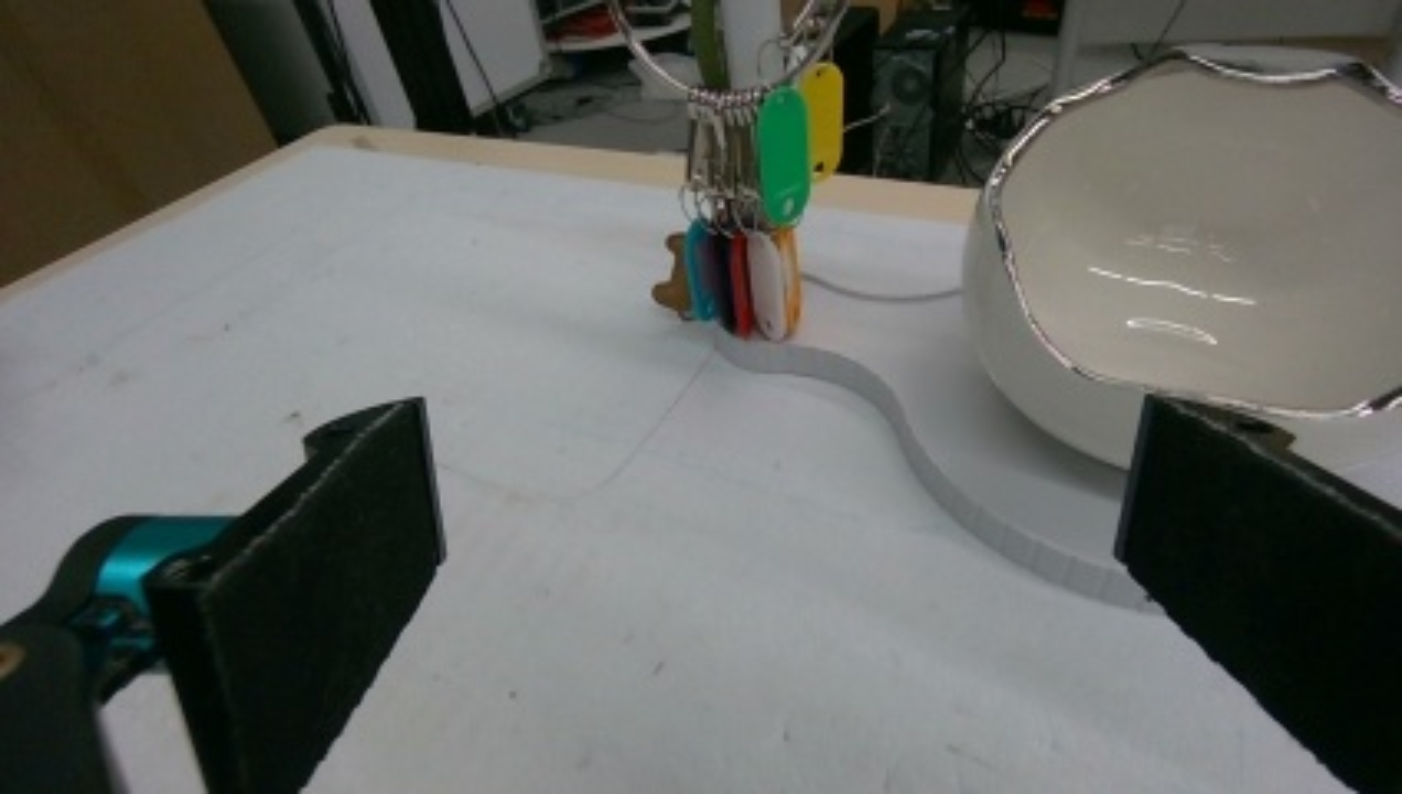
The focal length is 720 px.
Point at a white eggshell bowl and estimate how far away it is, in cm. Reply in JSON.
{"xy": [1185, 249], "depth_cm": 25.4}
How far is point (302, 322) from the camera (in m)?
0.394
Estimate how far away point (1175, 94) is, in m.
0.219
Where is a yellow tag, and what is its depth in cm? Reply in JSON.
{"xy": [821, 87], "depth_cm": 24.6}
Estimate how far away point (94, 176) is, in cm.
157.8
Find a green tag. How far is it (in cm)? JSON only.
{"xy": [785, 176], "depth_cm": 25.0}
